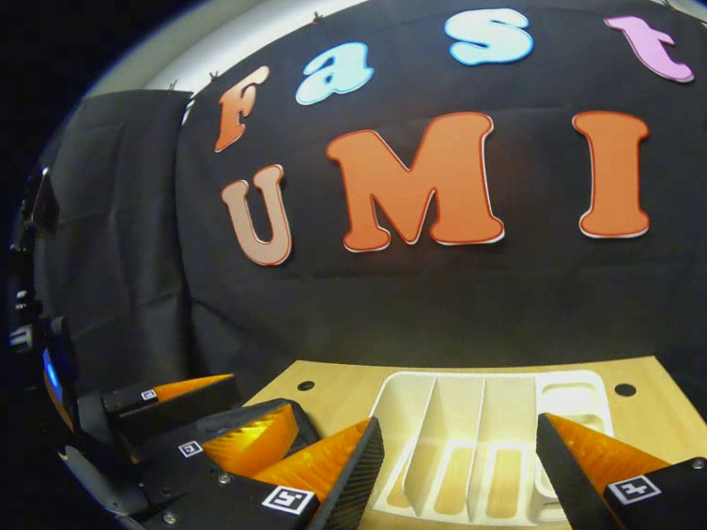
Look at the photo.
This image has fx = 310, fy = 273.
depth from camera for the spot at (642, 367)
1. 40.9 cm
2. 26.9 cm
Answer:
1. 40.9 cm
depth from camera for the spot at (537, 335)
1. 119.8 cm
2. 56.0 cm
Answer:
2. 56.0 cm
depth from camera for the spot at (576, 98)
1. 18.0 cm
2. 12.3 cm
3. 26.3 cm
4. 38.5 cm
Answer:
4. 38.5 cm
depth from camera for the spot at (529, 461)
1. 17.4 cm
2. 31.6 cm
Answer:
2. 31.6 cm
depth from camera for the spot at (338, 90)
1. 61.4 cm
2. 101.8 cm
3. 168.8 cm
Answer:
1. 61.4 cm
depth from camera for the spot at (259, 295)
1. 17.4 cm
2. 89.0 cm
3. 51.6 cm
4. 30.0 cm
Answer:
2. 89.0 cm
